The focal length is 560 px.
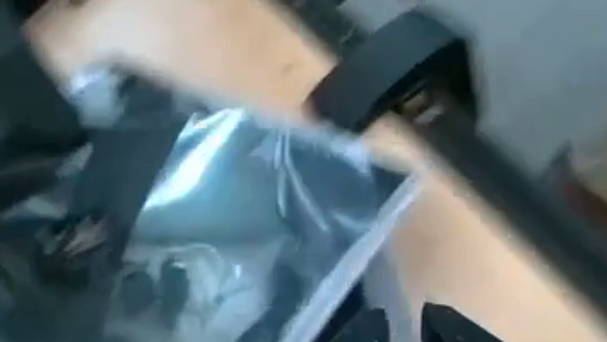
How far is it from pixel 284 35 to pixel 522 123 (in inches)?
36.46

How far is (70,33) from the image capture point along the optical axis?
0.965 feet

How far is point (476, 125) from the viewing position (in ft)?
0.572

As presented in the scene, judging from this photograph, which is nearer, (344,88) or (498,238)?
(498,238)

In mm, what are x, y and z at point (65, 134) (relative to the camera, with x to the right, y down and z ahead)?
(-71, -11, 174)

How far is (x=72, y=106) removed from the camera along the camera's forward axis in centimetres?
17.8

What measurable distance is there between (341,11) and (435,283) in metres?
0.111

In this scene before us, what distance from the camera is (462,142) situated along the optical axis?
6.85 inches

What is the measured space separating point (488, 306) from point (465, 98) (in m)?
0.073

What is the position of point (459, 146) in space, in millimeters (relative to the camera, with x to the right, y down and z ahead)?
(50, -8, 174)

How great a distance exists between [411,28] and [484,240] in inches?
3.10

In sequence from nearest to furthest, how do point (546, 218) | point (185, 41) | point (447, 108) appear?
point (546, 218)
point (447, 108)
point (185, 41)

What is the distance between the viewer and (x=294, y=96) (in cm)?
21.3

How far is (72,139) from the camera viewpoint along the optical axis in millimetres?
174

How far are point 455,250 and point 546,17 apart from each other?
112.3 centimetres

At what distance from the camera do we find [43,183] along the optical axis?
16.6cm

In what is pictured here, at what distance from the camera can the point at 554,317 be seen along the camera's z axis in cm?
14.0

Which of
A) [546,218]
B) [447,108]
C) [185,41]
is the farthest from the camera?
[185,41]

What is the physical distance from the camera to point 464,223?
163 mm

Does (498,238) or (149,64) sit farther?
(149,64)

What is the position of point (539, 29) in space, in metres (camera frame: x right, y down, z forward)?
(0.483, -0.288, 1.125)

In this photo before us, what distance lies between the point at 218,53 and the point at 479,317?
0.506ft
